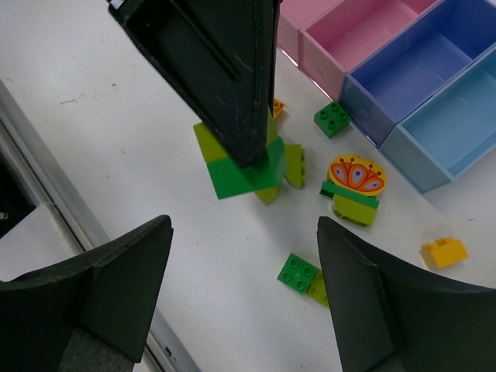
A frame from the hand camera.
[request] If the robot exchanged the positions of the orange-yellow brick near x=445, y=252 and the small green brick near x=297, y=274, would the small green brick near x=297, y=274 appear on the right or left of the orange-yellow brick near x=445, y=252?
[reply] right
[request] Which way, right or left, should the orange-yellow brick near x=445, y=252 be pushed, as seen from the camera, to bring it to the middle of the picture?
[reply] left
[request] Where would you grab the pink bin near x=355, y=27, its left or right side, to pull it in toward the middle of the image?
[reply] left
